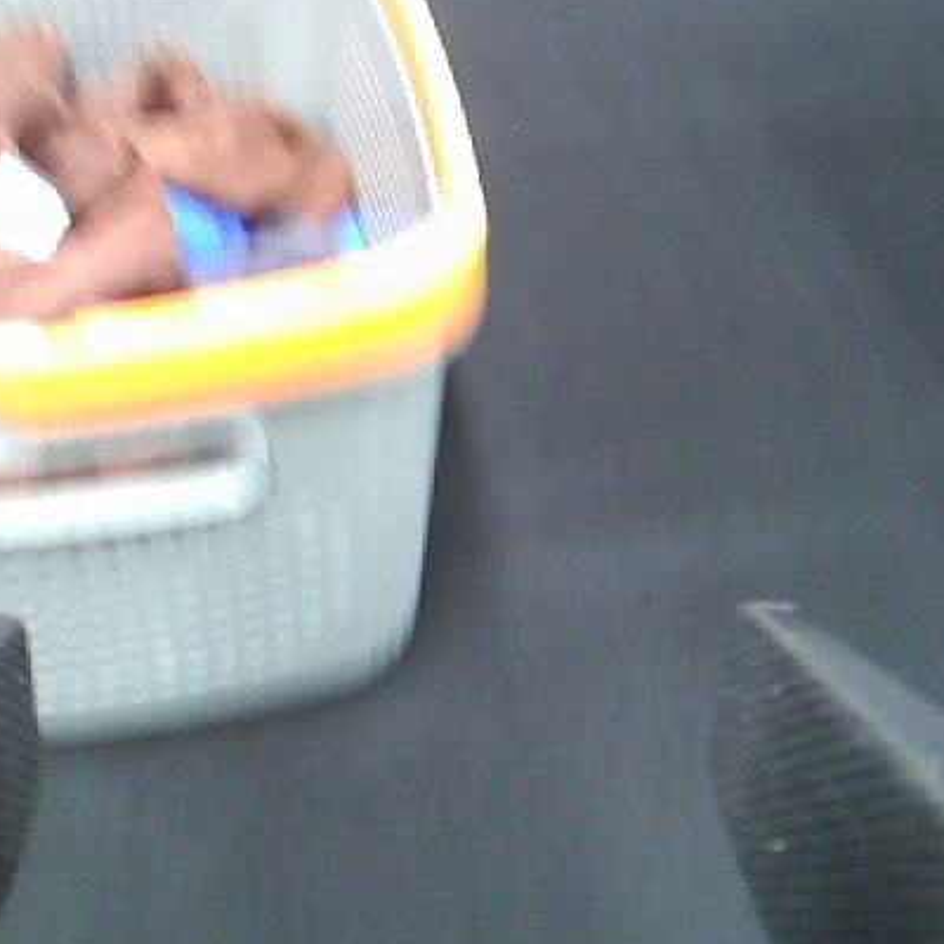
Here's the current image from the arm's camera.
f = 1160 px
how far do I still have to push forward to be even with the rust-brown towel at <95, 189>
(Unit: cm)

43.0

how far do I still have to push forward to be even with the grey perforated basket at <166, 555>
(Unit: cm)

22.2

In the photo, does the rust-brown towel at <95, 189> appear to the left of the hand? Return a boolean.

True

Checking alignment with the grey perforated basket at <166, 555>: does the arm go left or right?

left

